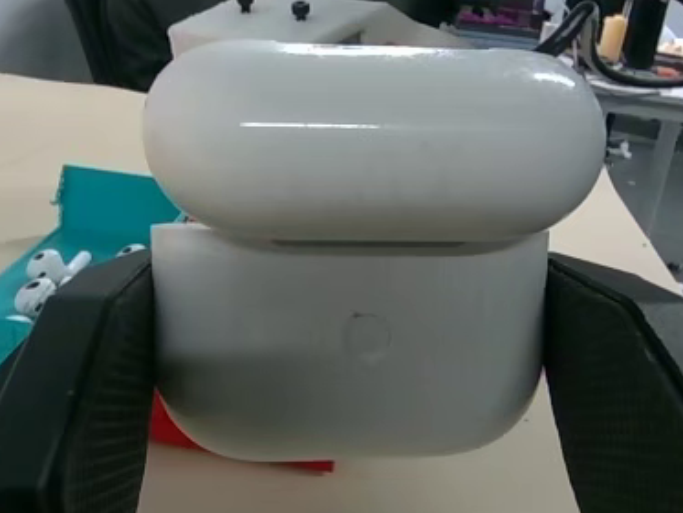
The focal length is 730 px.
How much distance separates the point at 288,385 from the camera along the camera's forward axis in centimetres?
8.7

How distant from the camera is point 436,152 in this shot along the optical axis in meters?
0.076

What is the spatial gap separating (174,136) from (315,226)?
1.8 centimetres

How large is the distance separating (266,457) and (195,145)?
0.136 feet

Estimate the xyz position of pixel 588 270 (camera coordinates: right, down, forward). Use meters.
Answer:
(0.032, 0.002, 0.095)

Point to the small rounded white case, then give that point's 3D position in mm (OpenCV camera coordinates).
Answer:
(348, 246), at (1, -1, 84)

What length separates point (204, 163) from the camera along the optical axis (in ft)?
0.250

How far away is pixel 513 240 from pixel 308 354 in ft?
0.092

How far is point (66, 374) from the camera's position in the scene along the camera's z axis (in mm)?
68

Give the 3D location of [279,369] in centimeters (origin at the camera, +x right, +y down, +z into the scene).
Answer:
(-0.8, 1.3, 8.7)

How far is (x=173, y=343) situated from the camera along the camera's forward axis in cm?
9.0

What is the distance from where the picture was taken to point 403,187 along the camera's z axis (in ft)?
0.252

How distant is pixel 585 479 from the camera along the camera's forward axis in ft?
0.284

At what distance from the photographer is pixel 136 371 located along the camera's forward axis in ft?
0.274
